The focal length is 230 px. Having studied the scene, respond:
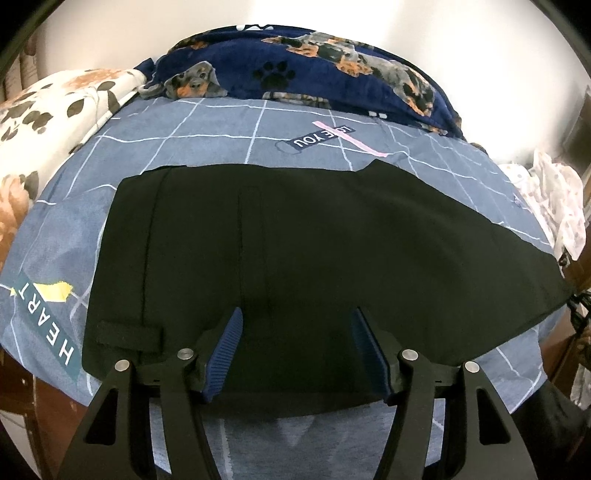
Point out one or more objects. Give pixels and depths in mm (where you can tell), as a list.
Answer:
- floral quilt [55, 122]
- navy dog-print blanket [295, 74]: 335 mm
- blue-grey checked bed sheet [207, 140]: 257 mm

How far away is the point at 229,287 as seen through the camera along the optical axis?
0.421 ft

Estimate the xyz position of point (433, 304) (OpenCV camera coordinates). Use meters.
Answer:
(0.113, 0.045, 0.158)

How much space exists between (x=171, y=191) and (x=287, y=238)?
0.093m

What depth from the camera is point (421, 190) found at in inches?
9.49

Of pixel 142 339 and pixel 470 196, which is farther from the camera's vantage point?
pixel 470 196

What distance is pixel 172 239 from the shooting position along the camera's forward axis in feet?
0.424

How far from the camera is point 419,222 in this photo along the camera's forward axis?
20.7cm

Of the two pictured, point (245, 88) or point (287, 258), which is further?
point (245, 88)

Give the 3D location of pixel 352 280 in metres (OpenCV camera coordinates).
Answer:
(0.040, 0.021, 0.155)

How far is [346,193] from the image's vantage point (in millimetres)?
200

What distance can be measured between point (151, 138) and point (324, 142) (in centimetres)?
25.0

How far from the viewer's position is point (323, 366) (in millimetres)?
119

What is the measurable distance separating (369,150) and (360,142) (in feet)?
0.072

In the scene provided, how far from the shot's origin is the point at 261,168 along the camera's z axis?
183 mm

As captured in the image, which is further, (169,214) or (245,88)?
(245,88)

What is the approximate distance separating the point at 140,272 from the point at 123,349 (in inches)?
1.91

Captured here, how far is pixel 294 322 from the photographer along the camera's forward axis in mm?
129
